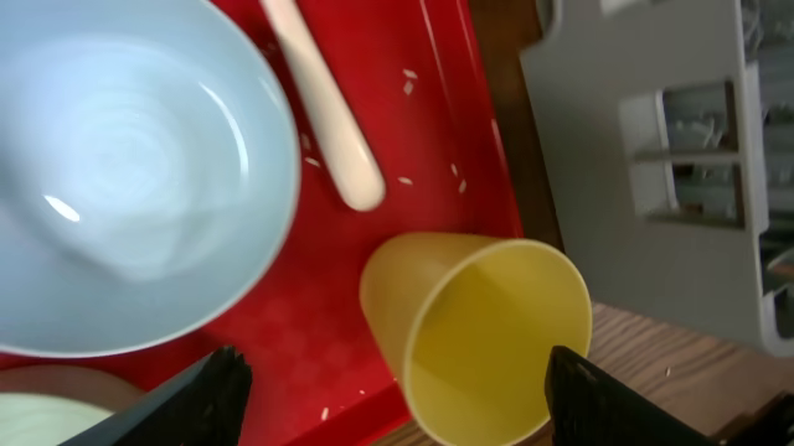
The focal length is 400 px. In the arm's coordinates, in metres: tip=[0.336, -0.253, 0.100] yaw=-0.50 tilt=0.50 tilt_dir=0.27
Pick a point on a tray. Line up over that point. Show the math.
Tray: pixel (295, 323)
Spot straight below the gripper: (315, 270)
Error right in the picture ≈ -0.010 m
Error up in the picture ≈ -0.025 m
Picture right, in the arm's axes = (cos(yaw), sin(yaw)) = (cos(-0.50), sin(-0.50)) = (0.878, -0.479)
Picture up, in the arm's axes = (-sin(yaw), cos(yaw)) = (0.479, 0.878)
Move = error right × picture right + error up × picture up = -0.010 × (0.878, -0.479) + (-0.025) × (0.479, 0.878) = (-0.021, -0.017) m
New position = tip + move = (0.336, -0.253) + (-0.021, -0.017) = (0.315, -0.270) m
Length of the move = √((-0.021)² + (-0.017)²) = 0.027 m
Lined up already (within 0.02 m)? 0.027 ≥ 0.02, so no
